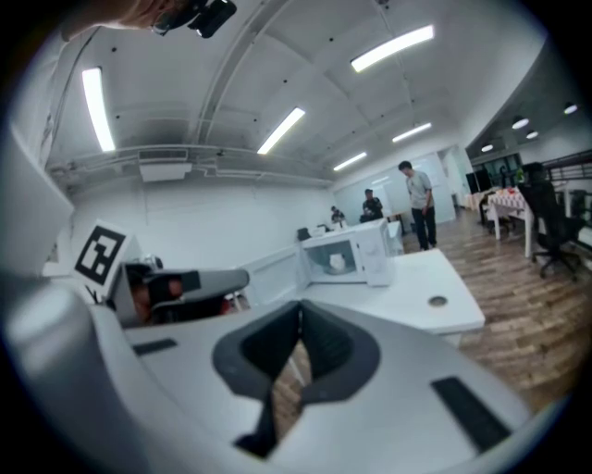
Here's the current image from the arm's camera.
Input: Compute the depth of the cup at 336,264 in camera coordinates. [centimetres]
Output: 71.5 cm
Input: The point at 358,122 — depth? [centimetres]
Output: 343.8 cm
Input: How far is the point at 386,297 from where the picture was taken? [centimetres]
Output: 43.2 cm
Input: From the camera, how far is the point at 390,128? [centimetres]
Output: 363.5 cm
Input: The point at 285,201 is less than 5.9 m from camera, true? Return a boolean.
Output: True
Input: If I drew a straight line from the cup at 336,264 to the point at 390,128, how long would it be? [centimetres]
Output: 565.5 cm
